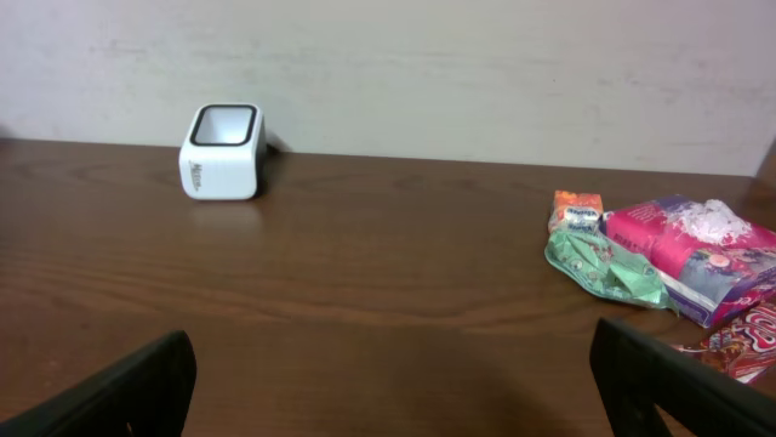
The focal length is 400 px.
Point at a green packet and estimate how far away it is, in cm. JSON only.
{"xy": [612, 272], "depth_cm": 33.4}
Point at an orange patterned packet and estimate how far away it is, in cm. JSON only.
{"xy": [577, 208], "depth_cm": 43.6}
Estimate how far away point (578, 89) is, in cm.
55.6
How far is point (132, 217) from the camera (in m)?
0.448
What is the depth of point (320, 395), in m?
0.268
